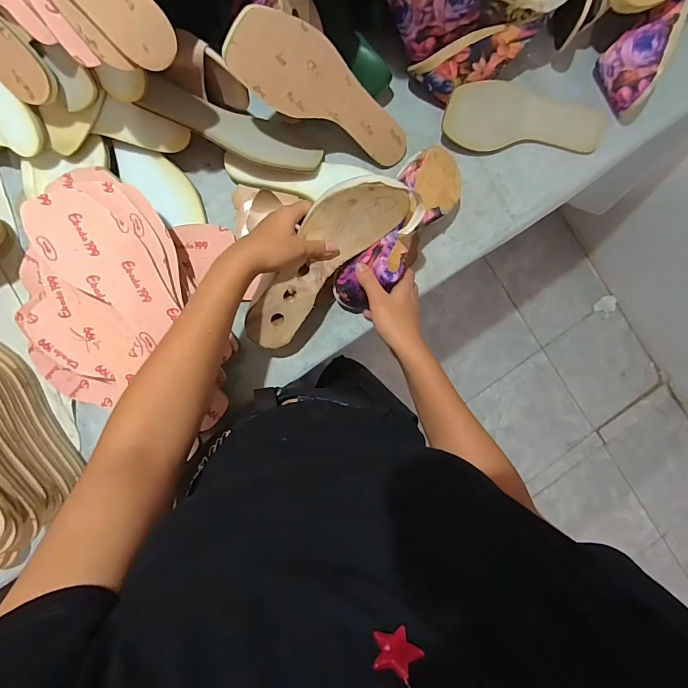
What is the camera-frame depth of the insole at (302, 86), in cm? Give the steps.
Opposite edges: (234, 20), (405, 155)
True size across the view ≈ 25.5 cm
Apparent size = √((405 − 234)² + (155 − 20)²) = 218 px
Focal length ≈ 400 px
Depth = focal length × true size ÷ apparent size = 400 × 25.5 ÷ 218 = 46.8 cm
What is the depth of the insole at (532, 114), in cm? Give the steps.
Opposite edges: (443, 116), (605, 118)
True size across the view ≈ 22.3 cm
Apparent size = √((605 − 443)² + (118 − 116)²) = 162 px
Depth = focal length × true size ÷ apparent size = 400 × 22.3 ÷ 162 = 55.1 cm
